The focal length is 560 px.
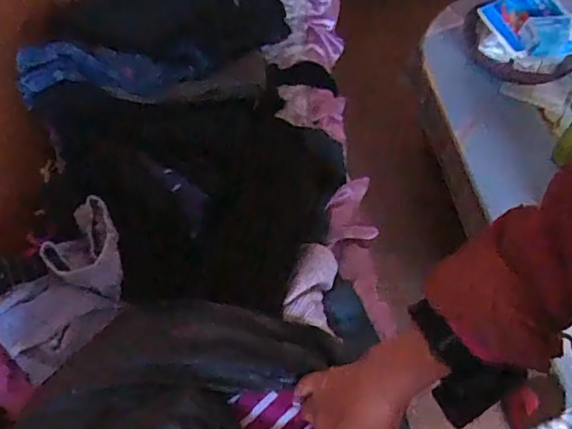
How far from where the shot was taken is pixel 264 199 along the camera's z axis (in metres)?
1.03

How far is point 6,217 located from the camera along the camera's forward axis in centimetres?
90.0

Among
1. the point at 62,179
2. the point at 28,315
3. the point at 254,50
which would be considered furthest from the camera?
the point at 254,50

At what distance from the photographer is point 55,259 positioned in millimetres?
775

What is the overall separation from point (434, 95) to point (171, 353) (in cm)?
94.1

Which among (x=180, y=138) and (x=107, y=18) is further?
(x=107, y=18)

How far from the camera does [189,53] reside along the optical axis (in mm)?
1161

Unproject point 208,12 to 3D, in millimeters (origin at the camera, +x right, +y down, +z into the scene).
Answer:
(-172, -445, 1303)

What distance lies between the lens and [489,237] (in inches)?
16.34

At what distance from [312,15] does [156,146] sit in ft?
2.05

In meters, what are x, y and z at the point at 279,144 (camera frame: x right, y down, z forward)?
(-0.011, -0.132, 1.092)

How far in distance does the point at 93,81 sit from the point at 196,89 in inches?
7.28

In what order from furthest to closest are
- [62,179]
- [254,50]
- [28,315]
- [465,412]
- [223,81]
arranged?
[254,50]
[223,81]
[62,179]
[28,315]
[465,412]

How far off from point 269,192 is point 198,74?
0.29 metres

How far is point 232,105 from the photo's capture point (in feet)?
3.59

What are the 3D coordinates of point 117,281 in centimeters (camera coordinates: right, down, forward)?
(-23.5, 9.5, 77.8)

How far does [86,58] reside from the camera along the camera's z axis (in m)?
1.02

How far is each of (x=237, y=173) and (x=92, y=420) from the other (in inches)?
23.46

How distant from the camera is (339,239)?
3.421ft

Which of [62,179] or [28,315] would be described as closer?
[28,315]

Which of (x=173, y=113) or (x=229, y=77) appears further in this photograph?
(x=229, y=77)

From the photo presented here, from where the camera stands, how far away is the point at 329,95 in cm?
131.9

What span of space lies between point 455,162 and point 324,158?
0.901ft
